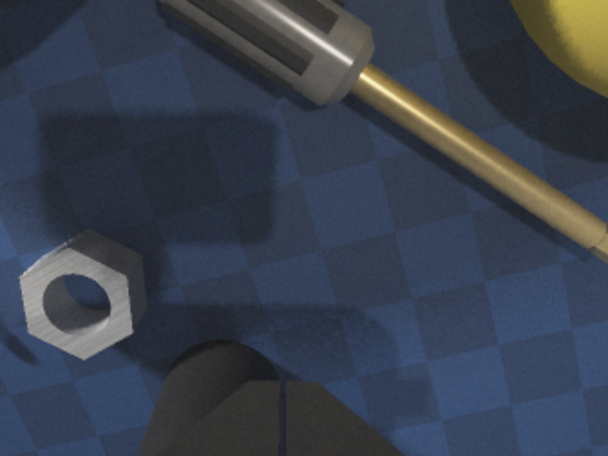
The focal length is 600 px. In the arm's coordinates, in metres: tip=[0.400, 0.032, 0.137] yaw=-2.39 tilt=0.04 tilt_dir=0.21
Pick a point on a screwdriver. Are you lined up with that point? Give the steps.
Screwdriver: pixel (335, 60)
Going straight down, the gripper lands at: (290, 284)
Gap right in the image ≈ 0.009 m
Gap up in the image ≈ 0.057 m
Image right, in the arm's axes = (cos(yaw), sin(yaw)) = (cos(-2.39), sin(-2.39)) = (-0.731, -0.683)
Image up, in the arm's axes = (-sin(yaw), cos(yaw)) = (0.683, -0.731)
Move = gap right × image right + gap up × image up = 0.009 × (-0.731, -0.683) + 0.057 × (0.683, -0.731) = (0.032, -0.048) m
New position = tip + move = (0.400, 0.032) + (0.032, -0.048) = (0.432, -0.016) m
Length of the move = √(0.032² + (-0.048)²) = 0.058 m
Lined up (within 0.02 m)? 0.058 ≥ 0.02, so no
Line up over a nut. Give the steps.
Nut: pixel (76, 319)
Going straight down, the gripper lands at: (290, 284)
Gap right in the image ≈ -0.054 m
Gap up in the image ≈ -0.007 m
Image right, in the arm's axes = (cos(yaw), sin(yaw)) = (cos(-2.39), sin(-2.39)) = (-0.731, -0.683)
Image up, in the arm's axes = (-sin(yaw), cos(yaw)) = (0.683, -0.731)
Move = gap right × image right + gap up × image up = -0.054 × (-0.731, -0.683) + (-0.007) × (0.683, -0.731) = (0.035, 0.042) m
New position = tip + move = (0.400, 0.032) + (0.035, 0.042) = (0.435, 0.074) m
Length of the move = √(0.035² + 0.042²) = 0.055 m
Lined up before the move (within 0.02 m)? 0.055 ≥ 0.02, so no
